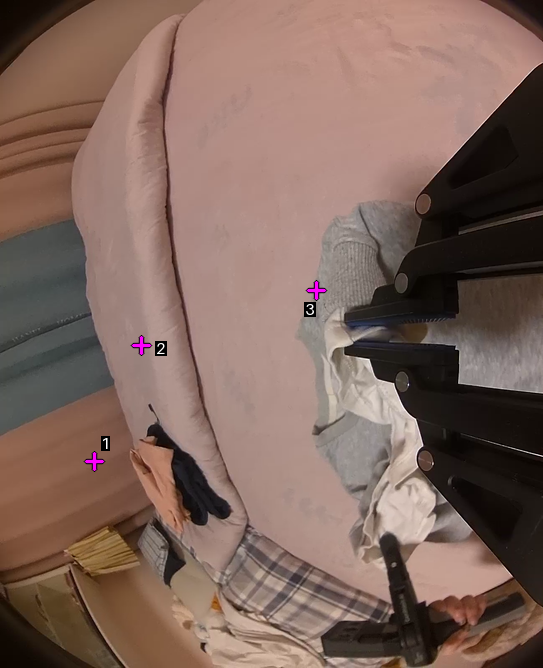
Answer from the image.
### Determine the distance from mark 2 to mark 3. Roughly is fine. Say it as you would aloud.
fifty centimetres

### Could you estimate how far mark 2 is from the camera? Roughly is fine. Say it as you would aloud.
fifty-seven centimetres

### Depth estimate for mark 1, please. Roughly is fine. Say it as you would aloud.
ninety-five centimetres

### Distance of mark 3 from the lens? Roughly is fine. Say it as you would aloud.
twenty-six centimetres

